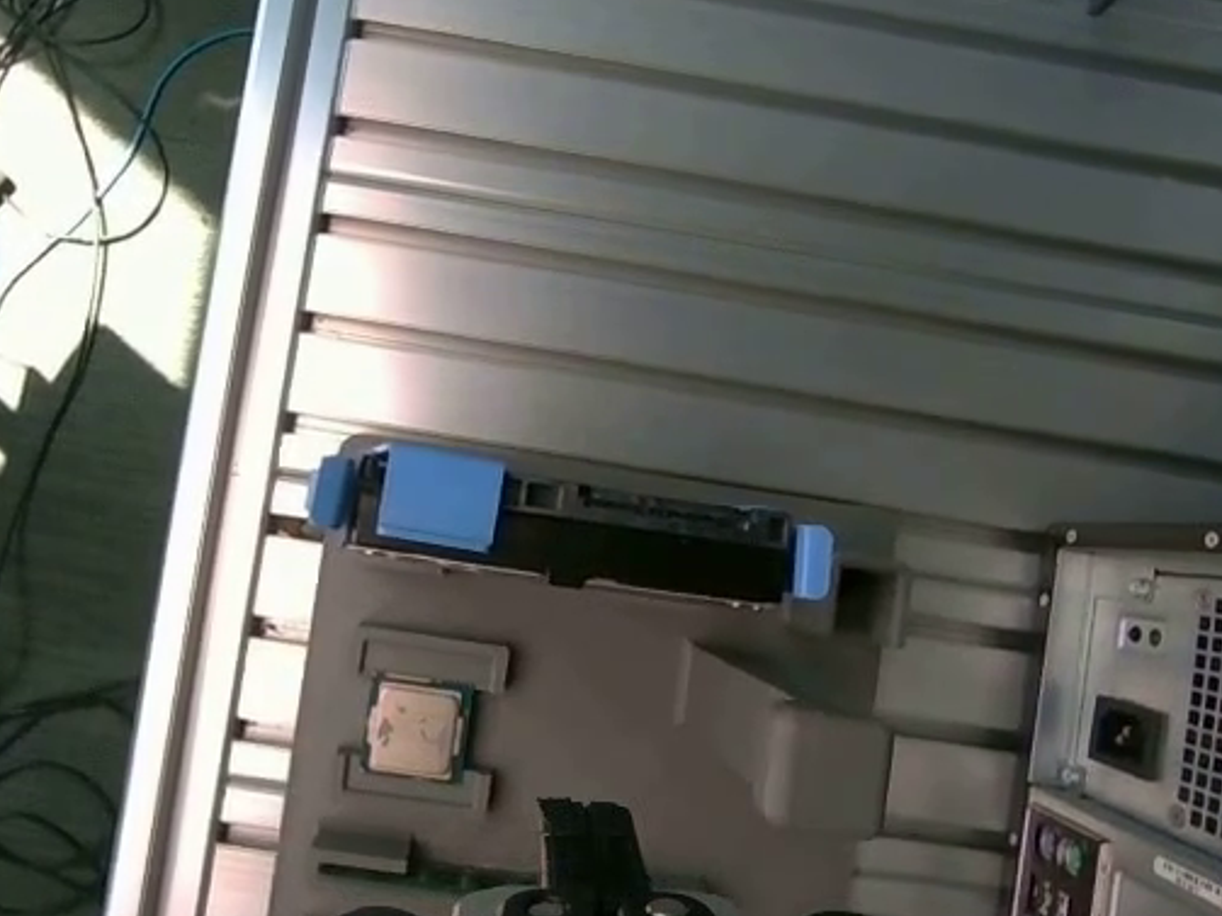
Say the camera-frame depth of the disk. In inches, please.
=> 8.6 in
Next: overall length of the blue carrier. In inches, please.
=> 4.6 in
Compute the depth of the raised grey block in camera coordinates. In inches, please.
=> 9.1 in
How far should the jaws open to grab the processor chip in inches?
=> 1.4 in
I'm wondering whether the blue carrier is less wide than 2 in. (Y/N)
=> Y
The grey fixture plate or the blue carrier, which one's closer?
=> the blue carrier
